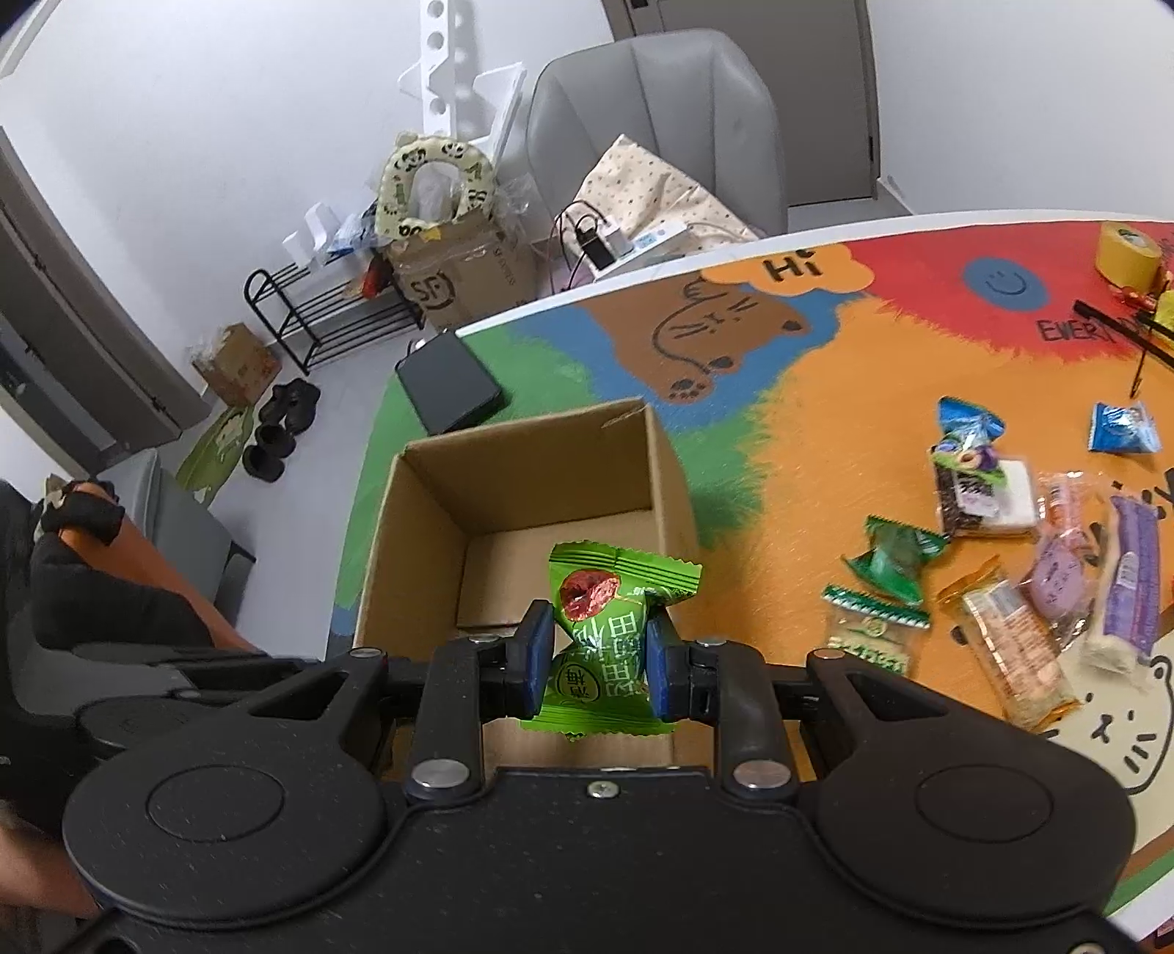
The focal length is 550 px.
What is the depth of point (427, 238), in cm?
158.1
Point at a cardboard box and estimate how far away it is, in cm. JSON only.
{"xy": [238, 365], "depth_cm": 204.6}
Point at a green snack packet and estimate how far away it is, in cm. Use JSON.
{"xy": [605, 588], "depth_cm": 13.9}
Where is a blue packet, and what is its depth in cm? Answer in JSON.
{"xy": [963, 448], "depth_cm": 27.0}
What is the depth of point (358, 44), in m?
1.25
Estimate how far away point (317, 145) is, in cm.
152.2
